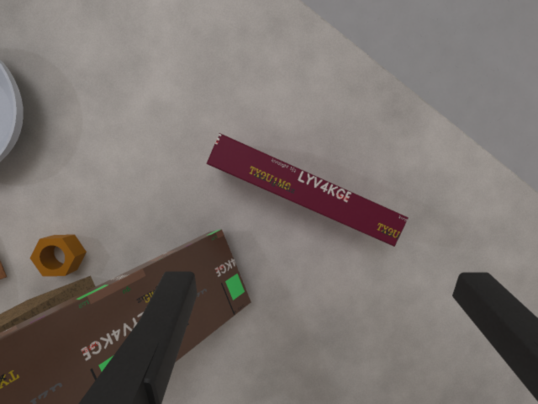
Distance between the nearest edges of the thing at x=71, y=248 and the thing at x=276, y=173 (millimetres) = 111
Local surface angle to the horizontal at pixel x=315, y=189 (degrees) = 0
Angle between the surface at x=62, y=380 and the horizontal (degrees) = 44
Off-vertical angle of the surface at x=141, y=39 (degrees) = 90
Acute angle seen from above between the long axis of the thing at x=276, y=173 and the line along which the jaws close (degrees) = 24
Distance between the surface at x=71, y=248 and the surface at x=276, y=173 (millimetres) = 148
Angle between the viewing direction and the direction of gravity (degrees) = 5
